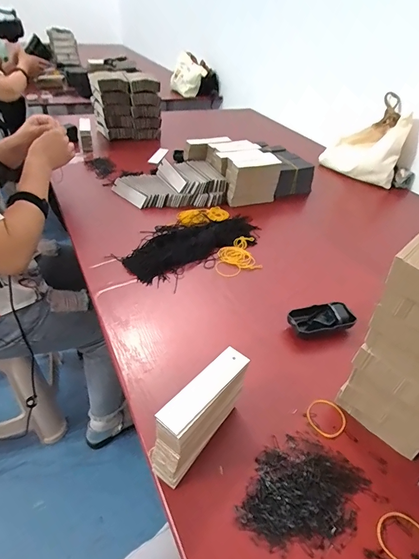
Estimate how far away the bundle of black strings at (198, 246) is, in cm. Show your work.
Edge pixels: (124, 267), (249, 219)
Actual span ≈ 28.5 cm
Apparent span = sqrt((249 - 124)^2 + (267 - 219)^2) = 134 px
Focal length ≈ 360 px
Depth = focal length * actual span / apparent span = 360 * 28.5 / 134 = 76.6 cm
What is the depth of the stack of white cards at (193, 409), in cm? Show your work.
Edge pixels: (239, 352), (153, 472)
Actual span ≈ 17.2 cm
Apparent span = sqrt((239 - 153)^2 + (472 - 352)^2) = 148 px
Depth = focal length * actual span / apparent span = 360 * 17.2 / 148 = 41.8 cm
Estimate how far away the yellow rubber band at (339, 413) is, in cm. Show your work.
Edge pixels: (311, 402), (342, 433)
Actual span ≈ 5.8 cm
Apparent span = sqrt((342 - 311)^2 + (433 - 402)^2) = 44 px
Depth = focal length * actual span / apparent span = 360 * 5.8 / 44 = 47.5 cm
